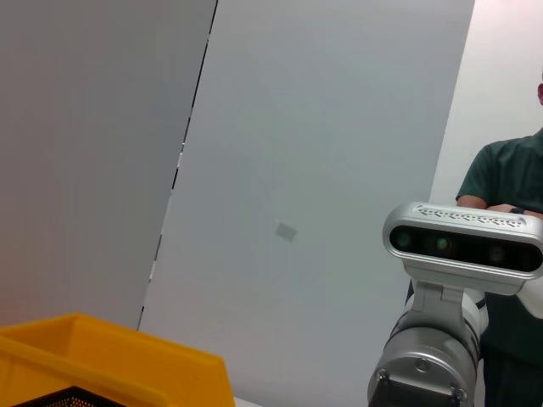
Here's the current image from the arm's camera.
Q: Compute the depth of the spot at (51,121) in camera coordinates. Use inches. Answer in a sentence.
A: The spot at (51,121) lies at roughly 21.6 inches from the camera.
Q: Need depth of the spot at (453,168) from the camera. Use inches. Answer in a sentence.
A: Judging by eye, the spot at (453,168) is 85.4 inches from the camera.
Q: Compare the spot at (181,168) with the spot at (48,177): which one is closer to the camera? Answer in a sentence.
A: From the camera's viewpoint, the closer of the spot at (181,168) and the spot at (48,177) is the spot at (48,177).
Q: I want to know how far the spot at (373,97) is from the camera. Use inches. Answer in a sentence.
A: Judging by eye, the spot at (373,97) is 31.5 inches from the camera.
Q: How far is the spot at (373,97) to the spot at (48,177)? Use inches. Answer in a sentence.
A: Measured point to point, the spot at (373,97) and the spot at (48,177) are 19.1 inches apart.
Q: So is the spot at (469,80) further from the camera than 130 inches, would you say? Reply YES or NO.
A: NO
